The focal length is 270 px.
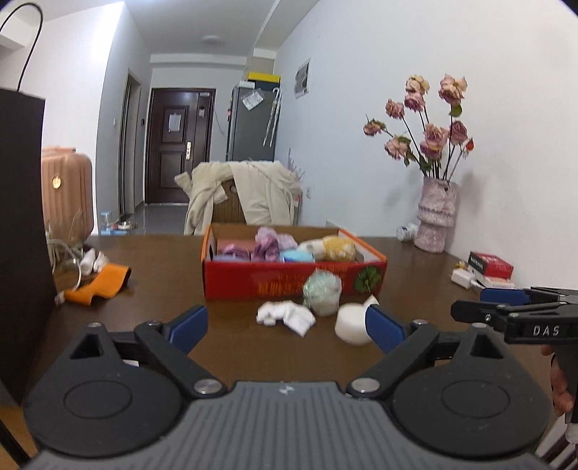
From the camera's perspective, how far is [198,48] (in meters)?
3.245

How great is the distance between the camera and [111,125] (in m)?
2.352

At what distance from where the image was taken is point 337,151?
5.260ft

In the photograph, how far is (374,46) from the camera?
1118mm

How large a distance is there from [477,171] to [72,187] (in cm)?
109.4

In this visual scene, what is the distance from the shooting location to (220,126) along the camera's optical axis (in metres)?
4.260

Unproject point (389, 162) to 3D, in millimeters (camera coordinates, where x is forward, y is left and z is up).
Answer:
(1128, -460, 358)

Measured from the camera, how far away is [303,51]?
6.920 feet

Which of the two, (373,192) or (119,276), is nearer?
(119,276)

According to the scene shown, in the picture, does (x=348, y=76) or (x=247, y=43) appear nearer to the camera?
(x=348, y=76)

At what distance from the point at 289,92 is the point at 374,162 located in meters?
1.778

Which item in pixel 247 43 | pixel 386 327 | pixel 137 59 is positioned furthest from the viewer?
pixel 247 43

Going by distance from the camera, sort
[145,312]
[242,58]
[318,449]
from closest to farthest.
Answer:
[318,449]
[145,312]
[242,58]

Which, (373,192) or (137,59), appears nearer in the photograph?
(373,192)

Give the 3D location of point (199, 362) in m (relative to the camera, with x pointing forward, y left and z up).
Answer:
(0.280, 0.103, -0.140)

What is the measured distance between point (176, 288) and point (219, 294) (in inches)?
3.54

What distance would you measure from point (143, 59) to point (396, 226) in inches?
162.50

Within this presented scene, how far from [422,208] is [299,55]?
2.251m

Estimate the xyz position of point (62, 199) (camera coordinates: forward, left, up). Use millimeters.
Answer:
(420, 479, 88)

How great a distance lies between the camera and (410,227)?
2.890ft

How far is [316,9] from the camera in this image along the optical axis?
176.2 centimetres

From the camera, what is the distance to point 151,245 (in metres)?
0.605

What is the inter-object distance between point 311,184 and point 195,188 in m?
1.046
